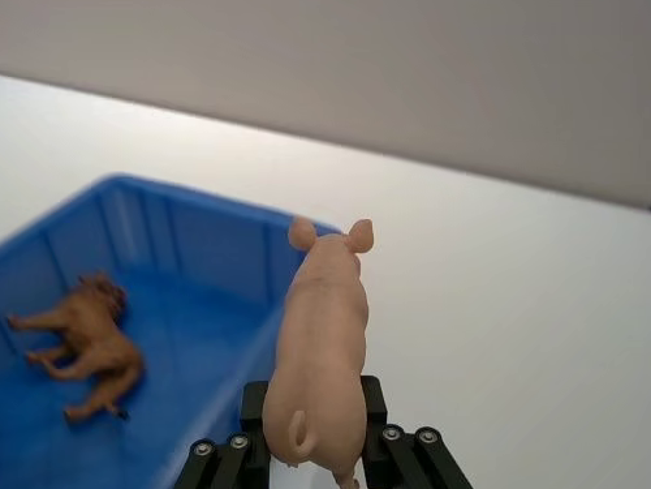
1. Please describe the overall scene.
A black gripper holds a pink toy pig, seen from behind, above a white surface. To the left is a blue plastic bin with a brown toy animal lying on its side inside it. A plain, pale grey area extends across the top of the view.
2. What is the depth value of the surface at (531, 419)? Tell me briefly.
Looks like 0.28 metres.
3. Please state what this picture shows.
The picture shows a toy pig held between black gripper fingers beside a blue bin containing a brown toy animal.
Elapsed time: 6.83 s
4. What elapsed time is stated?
6.83 s
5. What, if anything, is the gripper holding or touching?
The gripper is holding a pink toy pig.
